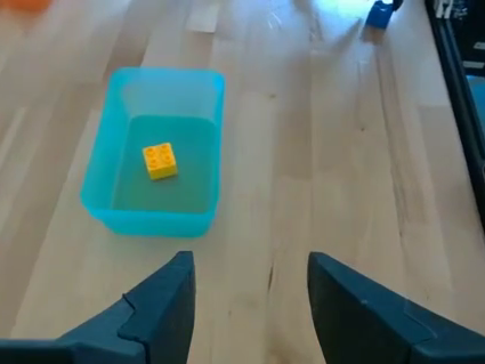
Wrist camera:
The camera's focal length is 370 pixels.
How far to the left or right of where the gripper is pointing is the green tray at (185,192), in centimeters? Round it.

5 cm to the left

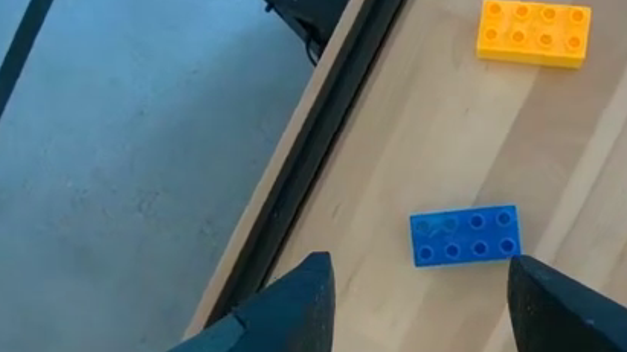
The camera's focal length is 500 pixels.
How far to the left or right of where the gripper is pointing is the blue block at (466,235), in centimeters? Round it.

4 cm to the right

